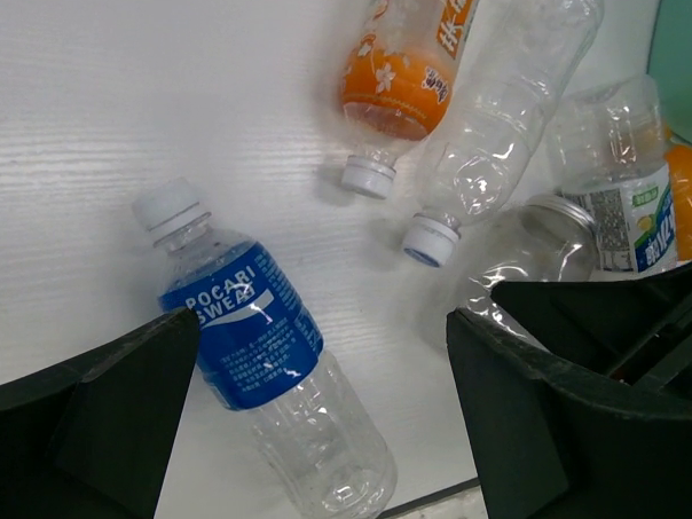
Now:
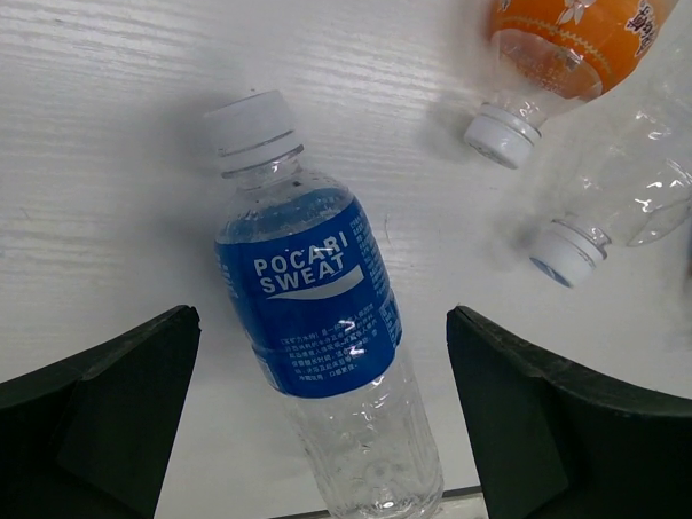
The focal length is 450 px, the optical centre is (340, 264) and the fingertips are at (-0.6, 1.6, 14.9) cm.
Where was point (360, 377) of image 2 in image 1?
[290, 378]
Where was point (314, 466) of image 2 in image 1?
[279, 478]
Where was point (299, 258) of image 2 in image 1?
[218, 290]
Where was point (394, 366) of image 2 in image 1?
[320, 367]
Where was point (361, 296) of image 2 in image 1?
[275, 312]
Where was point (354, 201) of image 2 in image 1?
[257, 243]
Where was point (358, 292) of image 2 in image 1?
[271, 310]
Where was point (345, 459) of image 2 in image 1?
[300, 460]
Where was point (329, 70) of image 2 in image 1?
[225, 157]
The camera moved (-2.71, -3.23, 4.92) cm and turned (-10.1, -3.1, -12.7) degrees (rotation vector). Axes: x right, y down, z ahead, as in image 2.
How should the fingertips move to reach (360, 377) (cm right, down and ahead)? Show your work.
In image 1: (290, 378)
Lens distortion: small
Corrected for the turn = (290, 378) rotated by (10.1, 3.1, 12.7) degrees = (301, 286)
Disparity in y = 286 - 377 = -91 px
Pixels from centre = 286 - 264 = 22 px
Depth = (focal length * move down - pixels from centre * move ahead) / disparity = (450 * (-3.23) - 22 * 4.92) / (-91) = (-1453.5 - 108.24) / (-91) = -1561.74 / (-91) = 17.2 cm
Right of the camera = (x - centre x) * depth / focal length = (360 - 340) * 17.2 / 450 = 0.8 cm
Down from the camera = (y - centre y) * depth / focal length = (377 - 264) * 17.2 / 450 = 4.3 cm
From the fingertips = (right, down, depth) - fingertips = (0.8, 4.3, 17.2) - (-0.6, 1.6, 14.9) = (1.4, 2.7, 2.3) cm
Would closing now pinch that exact spot? no
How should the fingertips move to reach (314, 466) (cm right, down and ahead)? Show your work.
In image 1: (279, 478)
Lens distortion: small
Corrected for the turn = (279, 478) rotated by (10.1, 3.1, 12.7) degrees = (272, 372)
Disparity in y = 372 - 466 = -94 px
Pixels from centre = 372 - 264 = 108 px
Depth = (focal length * move down - pixels from centre * move ahead) / disparity = (450 * (-3.23) - 108 * 4.92) / (-94) = (-1453.5 - 531.36) / (-94) = -1984.86 / (-94) = 21.1 cm
Right of the camera = (x - centre x) * depth / focal length = (314 - 340) * 21.1 / 450 = -1.2 cm
Down from the camera = (y - centre y) * depth / focal length = (466 - 264) * 21.1 / 450 = 9.5 cm
From the fingertips = (right, down, depth) - fingertips = (-1.2, 9.5, 21.1) - (-0.6, 1.6, 14.9) = (-0.6, 7.9, 6.2) cm
Would closing now pinch that exact spot? no
